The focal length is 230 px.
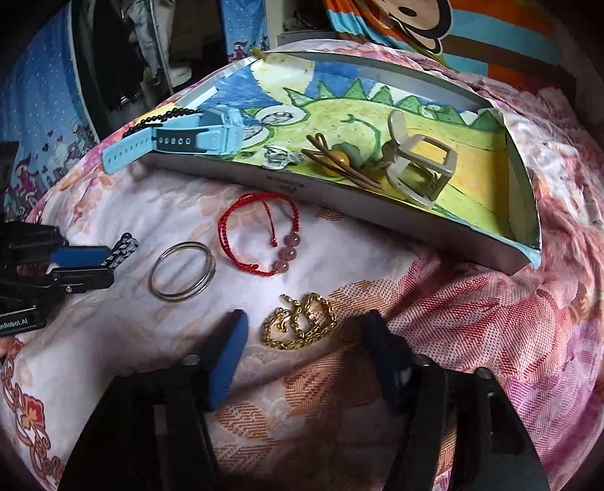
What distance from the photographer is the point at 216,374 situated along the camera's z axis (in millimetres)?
71

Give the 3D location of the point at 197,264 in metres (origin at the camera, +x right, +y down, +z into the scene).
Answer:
(-0.064, 0.006, 0.130)

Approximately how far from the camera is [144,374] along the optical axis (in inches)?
2.53

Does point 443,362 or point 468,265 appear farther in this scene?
point 468,265

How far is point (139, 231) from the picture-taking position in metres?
0.14

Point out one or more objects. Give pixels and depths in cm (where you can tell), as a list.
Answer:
- blue curtain (34,113)
- blue watch (170,145): 13.4 cm
- gold chain (299,321)
- red cord bracelet (261,234)
- dark braided chain (123,247)

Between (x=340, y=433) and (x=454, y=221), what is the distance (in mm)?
100

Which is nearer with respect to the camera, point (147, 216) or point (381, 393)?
point (381, 393)

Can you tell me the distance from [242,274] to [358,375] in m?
0.08

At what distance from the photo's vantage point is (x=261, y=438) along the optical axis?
6.3cm

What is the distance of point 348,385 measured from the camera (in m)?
0.08

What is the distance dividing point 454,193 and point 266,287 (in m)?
0.15

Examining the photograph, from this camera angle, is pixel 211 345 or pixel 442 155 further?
pixel 442 155

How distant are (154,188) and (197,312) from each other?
0.13 meters

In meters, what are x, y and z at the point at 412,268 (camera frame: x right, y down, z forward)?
(0.065, 0.008, 0.129)

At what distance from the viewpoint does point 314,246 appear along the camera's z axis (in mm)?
139

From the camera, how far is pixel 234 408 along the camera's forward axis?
7.2 cm

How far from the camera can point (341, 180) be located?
0.469 ft
